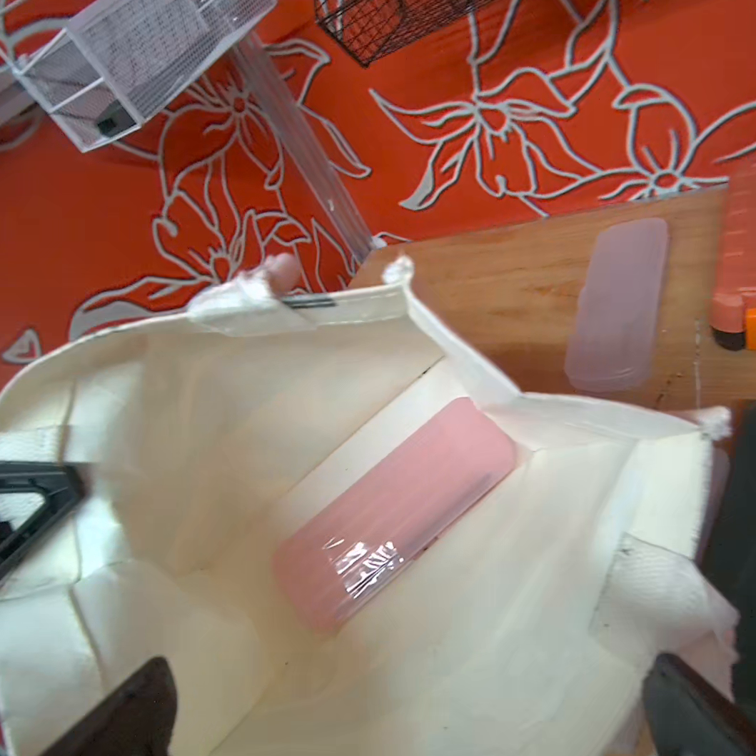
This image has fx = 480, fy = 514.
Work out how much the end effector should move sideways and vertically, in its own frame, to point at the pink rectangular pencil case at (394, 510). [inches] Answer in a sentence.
In the tool frame, pointing the fingers straight at the pink rectangular pencil case at (394, 510) calls for a shift of 0.7 inches left and 5.3 inches down.

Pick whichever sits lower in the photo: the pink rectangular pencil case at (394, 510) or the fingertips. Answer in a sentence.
The fingertips are lower in the photo.

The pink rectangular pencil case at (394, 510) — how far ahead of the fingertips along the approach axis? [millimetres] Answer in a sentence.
In the gripper's forward direction, the gap from the tips to the pink rectangular pencil case at (394, 510) measures 228 millimetres.

